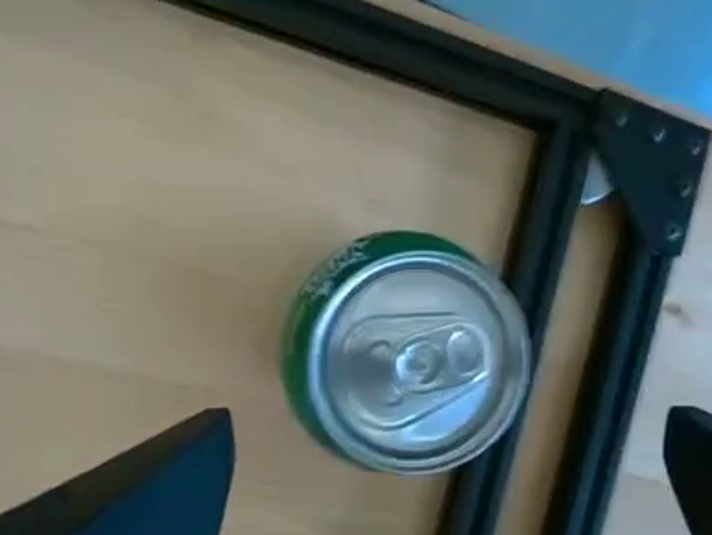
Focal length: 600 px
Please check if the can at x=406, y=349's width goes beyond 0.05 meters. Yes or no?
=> yes
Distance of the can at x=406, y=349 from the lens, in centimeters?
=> about 14.5 centimeters
